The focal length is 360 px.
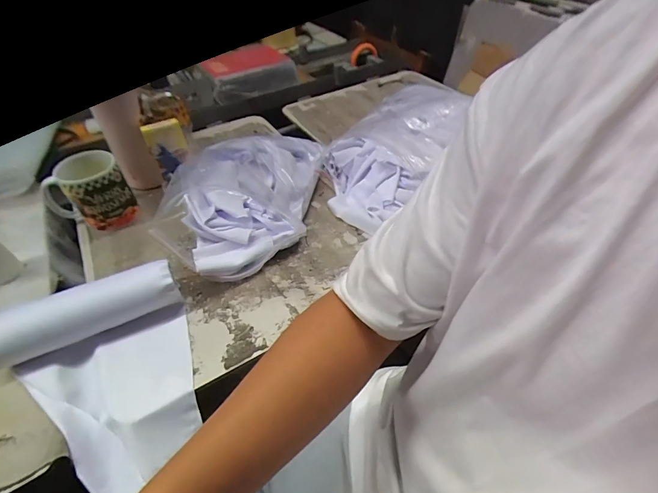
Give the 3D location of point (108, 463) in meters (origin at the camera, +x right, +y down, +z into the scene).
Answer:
(-0.230, 0.227, 0.374)

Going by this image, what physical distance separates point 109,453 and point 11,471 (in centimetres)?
8.3

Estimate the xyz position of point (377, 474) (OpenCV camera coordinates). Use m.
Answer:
(0.055, 0.259, 0.408)

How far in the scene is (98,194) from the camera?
52.9 cm

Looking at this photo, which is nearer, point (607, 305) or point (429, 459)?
point (607, 305)

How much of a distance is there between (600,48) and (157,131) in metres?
0.57

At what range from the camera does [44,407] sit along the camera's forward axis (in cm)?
38.5

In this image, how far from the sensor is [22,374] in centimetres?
40.7

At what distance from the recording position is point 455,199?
25.5cm

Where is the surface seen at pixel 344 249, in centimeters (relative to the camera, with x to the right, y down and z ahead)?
(2.3, 0.5, 53.5)

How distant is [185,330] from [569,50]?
0.45 meters

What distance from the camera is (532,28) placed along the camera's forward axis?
996 millimetres

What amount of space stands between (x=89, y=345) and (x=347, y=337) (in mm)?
331

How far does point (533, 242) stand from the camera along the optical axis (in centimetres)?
19.6

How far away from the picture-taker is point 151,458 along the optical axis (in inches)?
14.89

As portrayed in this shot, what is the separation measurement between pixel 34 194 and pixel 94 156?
7.03 inches

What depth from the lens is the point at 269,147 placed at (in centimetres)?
57.2

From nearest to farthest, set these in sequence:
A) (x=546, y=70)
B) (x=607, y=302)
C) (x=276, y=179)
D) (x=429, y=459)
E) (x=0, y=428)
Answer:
1. (x=607, y=302)
2. (x=546, y=70)
3. (x=429, y=459)
4. (x=0, y=428)
5. (x=276, y=179)

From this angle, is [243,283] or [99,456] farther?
[243,283]

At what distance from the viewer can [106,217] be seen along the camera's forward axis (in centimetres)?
55.6

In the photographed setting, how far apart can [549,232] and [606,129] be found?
5.5 centimetres

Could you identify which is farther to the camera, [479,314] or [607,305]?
[479,314]

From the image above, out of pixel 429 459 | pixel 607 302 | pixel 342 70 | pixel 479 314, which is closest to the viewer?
pixel 607 302
